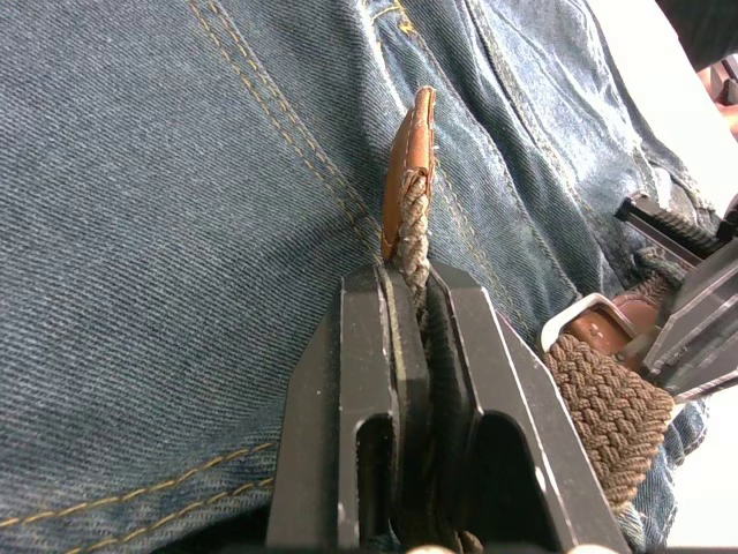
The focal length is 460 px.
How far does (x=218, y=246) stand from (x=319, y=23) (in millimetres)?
82

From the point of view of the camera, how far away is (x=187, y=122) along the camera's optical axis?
109mm

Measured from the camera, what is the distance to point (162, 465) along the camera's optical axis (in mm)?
77

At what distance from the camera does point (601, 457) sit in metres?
0.091

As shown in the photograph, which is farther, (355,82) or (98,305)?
(355,82)

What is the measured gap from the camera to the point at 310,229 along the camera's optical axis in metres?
0.115

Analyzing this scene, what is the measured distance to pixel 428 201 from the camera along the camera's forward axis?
84 millimetres

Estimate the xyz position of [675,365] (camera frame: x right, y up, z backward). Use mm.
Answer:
(81, -23, -116)

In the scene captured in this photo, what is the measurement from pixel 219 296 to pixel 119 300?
0.019m

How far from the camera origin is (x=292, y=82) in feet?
0.434

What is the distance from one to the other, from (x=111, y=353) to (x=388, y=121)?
0.316ft

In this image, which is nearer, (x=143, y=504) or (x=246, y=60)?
(x=143, y=504)

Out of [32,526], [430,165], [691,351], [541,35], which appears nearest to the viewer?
[32,526]

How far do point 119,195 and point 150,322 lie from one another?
28 mm

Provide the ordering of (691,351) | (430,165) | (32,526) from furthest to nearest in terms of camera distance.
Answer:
(691,351), (430,165), (32,526)

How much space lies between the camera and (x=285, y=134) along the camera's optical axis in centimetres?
12.4

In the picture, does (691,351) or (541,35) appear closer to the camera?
(691,351)

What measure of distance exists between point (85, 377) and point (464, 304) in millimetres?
65

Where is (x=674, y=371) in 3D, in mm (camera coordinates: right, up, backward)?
(80, -25, -115)

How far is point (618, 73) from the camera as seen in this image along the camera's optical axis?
1.106ft

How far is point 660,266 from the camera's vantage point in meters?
0.183

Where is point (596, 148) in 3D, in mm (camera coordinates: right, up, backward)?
(137, 76, -264)

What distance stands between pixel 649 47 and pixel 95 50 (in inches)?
22.78
